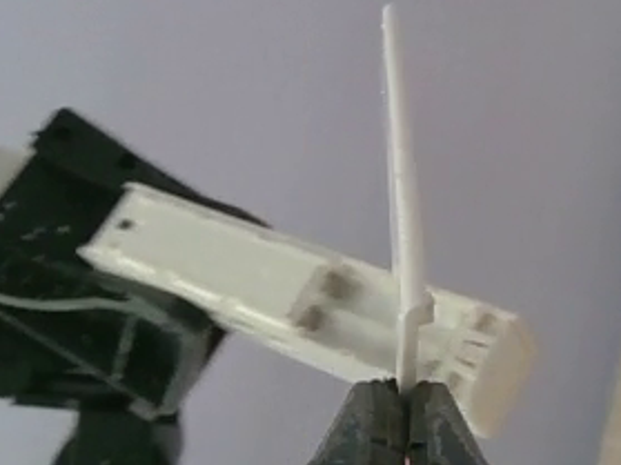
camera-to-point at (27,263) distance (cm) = 36.3
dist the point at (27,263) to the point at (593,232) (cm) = 58.7
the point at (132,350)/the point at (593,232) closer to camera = point at (132,350)
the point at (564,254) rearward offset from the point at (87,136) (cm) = 45.6
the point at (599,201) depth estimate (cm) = 83.2
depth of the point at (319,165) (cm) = 81.9
